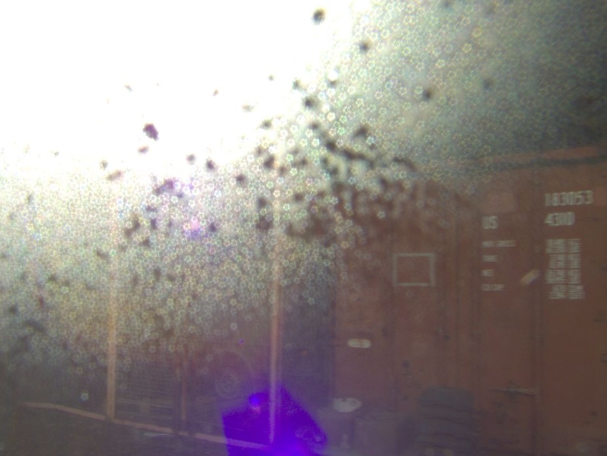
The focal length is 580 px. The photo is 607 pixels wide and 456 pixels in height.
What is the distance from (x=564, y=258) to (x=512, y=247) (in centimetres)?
39

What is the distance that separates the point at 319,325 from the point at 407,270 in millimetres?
1556

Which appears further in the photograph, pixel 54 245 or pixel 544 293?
pixel 54 245

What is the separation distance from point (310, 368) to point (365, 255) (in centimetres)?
129

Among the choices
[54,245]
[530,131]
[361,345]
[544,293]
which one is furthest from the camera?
[54,245]

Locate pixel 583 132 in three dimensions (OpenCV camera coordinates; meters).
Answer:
(5.58, -1.82, 12.85)

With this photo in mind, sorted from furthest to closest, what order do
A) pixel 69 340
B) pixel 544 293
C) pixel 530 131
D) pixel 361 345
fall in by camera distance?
pixel 530 131 > pixel 69 340 > pixel 361 345 > pixel 544 293

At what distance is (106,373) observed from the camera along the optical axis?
6756 mm

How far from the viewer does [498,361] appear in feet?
16.9

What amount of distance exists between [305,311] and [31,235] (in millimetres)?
3630

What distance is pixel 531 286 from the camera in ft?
16.8

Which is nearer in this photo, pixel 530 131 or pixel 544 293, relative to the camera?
pixel 544 293

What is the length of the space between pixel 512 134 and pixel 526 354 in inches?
340

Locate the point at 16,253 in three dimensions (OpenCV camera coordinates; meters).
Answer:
(-3.63, 0.30, 6.84)

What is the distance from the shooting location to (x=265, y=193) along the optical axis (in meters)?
18.3

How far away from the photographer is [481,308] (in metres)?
5.24

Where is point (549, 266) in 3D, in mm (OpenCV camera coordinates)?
(1988, 321, 5079)

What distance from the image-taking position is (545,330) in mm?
5024

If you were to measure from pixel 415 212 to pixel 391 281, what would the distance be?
0.65 meters

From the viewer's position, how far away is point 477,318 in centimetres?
524

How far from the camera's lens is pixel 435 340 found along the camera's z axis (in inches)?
212

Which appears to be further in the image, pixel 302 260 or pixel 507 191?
pixel 302 260

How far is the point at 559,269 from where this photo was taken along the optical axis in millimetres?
5078
